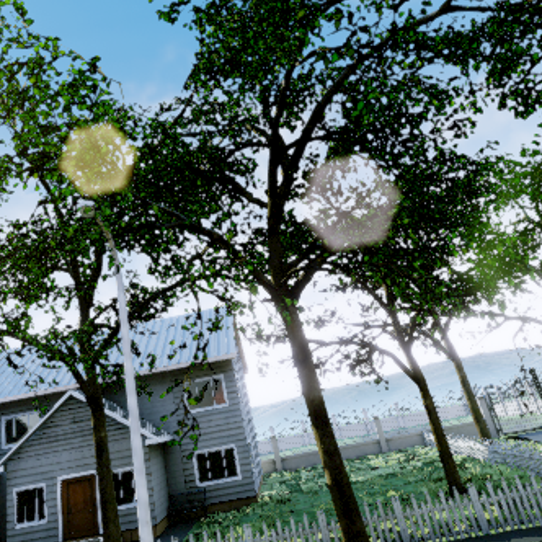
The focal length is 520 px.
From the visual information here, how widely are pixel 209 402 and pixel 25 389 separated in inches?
358

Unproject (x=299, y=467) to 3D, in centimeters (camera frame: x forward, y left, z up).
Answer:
(3623, -140, -1190)

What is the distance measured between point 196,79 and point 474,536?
1359 centimetres

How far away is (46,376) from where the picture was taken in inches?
1051

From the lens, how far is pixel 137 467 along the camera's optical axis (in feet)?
39.7

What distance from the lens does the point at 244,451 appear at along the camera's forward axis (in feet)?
83.1

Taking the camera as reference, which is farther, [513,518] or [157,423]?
[157,423]

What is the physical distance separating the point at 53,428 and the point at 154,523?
5574mm

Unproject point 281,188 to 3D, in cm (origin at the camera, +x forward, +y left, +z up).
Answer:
(1429, -21, 235)

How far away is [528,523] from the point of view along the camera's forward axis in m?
15.9

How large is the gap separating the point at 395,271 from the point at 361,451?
28478mm

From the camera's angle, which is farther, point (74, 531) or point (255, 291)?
point (74, 531)

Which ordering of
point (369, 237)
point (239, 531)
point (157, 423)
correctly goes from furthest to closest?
1. point (157, 423)
2. point (239, 531)
3. point (369, 237)

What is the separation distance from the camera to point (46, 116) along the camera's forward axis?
761 centimetres

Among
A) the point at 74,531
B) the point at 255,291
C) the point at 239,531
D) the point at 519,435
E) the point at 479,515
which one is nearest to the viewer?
the point at 255,291

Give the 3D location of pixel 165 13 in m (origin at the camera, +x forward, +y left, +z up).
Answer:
(8.20, 1.82, 4.43)

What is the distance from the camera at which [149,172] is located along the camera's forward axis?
1431 centimetres

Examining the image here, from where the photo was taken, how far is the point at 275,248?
1392 cm

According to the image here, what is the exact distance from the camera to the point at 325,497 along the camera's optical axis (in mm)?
24233

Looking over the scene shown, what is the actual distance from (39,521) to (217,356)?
31.7 feet

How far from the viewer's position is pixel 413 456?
103 feet

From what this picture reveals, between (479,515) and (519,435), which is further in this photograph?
(519,435)

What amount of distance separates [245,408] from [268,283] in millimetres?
18311
